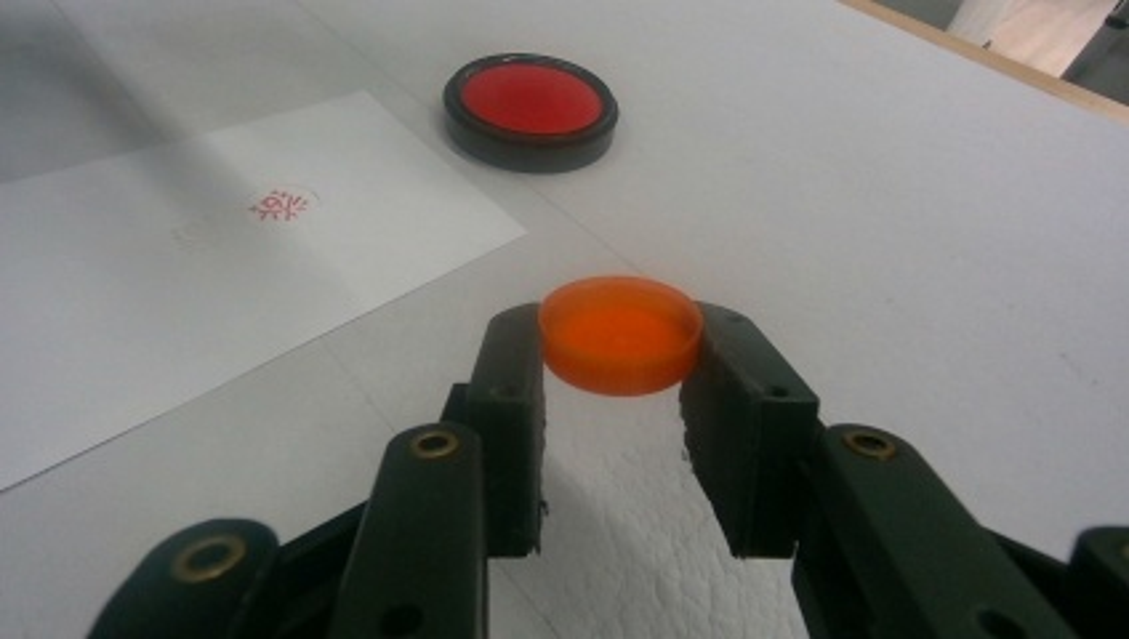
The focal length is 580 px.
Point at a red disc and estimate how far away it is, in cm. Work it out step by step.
Pixel: (531, 99)
Edges: (465, 85), (601, 113)
Size in the image = √((601 - 465)² + (113 - 85)²) = 139 px
True size ≈ 5.5 cm
Depth = focal length × true size / size in the image = 580 × 5.5 / 139 = 22.9 cm
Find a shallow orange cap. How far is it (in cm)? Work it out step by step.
Pixel: (621, 323)
Edges: (541, 336), (698, 336)
Size in the image = 698 - 541 = 157 px
True size ≈ 2.3 cm
Depth = focal length × true size / size in the image = 580 × 2.3 / 157 = 8.5 cm
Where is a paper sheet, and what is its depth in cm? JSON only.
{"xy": [201, 248], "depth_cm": 17.2}
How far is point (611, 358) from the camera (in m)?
0.08
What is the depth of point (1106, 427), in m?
0.17
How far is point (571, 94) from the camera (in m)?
0.23
